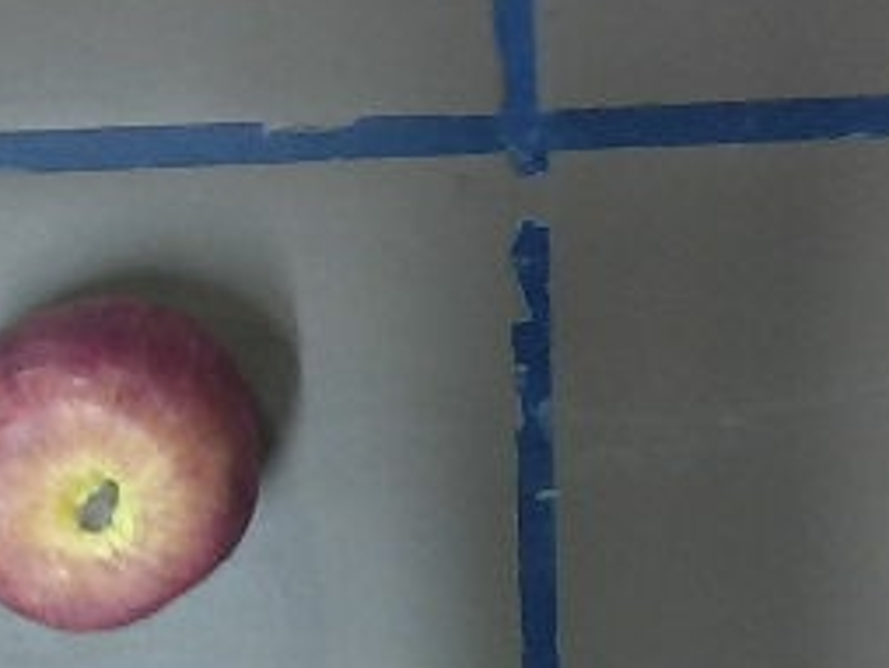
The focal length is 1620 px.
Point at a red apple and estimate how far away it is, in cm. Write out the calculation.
Location: (96, 438)
Edge pixels: (7, 328), (184, 593)
Apparent size = sqrt((184 - 7)**2 + (593 - 328)**2) = 319 px
True size ~ 7.0 cm
Depth = focal length * true size / apparent size = 1620 * 7.0 / 319 = 35.5 cm
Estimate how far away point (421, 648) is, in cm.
43.2
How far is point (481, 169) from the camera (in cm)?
39.8
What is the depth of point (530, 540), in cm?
42.4
